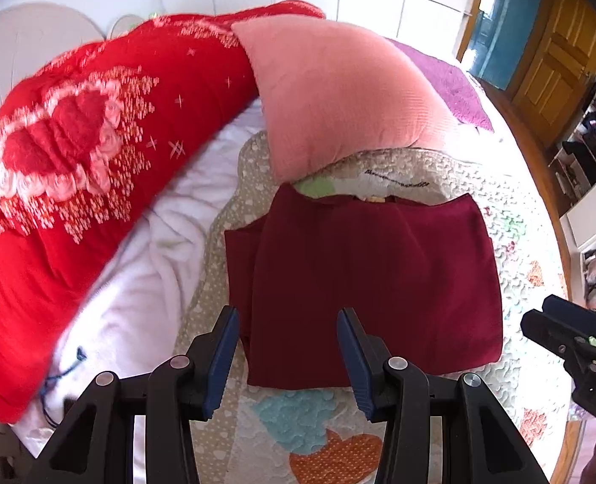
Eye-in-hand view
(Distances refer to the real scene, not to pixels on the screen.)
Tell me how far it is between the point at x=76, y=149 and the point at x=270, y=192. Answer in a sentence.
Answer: A string stretched from the point at x=76, y=149 to the point at x=270, y=192 would measure 306 mm.
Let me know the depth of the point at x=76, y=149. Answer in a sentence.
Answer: The distance between the lens and the point at x=76, y=149 is 240 mm.
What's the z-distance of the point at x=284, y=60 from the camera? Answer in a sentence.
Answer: The point at x=284, y=60 has a depth from the camera of 367 mm.
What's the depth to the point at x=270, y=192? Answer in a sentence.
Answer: Seen from the camera, the point at x=270, y=192 lies at a depth of 404 mm.
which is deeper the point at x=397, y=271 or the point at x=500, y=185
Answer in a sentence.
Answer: Depth comparison of the point at x=397, y=271 and the point at x=500, y=185: the farther is the point at x=500, y=185.
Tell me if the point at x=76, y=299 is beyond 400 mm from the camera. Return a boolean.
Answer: false
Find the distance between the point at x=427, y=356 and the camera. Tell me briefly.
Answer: The point at x=427, y=356 is at a depth of 273 mm.
